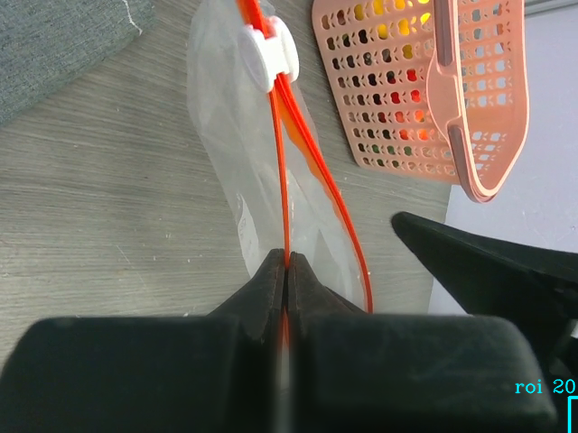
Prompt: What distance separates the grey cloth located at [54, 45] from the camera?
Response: About 23.1 centimetres.

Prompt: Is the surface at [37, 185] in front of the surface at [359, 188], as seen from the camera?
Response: Yes.

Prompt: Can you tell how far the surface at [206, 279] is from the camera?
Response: About 35.7 centimetres.

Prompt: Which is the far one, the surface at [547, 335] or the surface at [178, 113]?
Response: The surface at [178, 113].

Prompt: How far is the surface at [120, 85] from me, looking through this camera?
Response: About 27.5 centimetres.

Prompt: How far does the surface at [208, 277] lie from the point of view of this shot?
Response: About 35.8 centimetres.

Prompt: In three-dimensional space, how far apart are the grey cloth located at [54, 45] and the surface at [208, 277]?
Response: About 22.8 centimetres.

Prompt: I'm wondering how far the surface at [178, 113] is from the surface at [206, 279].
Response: About 16.2 centimetres.

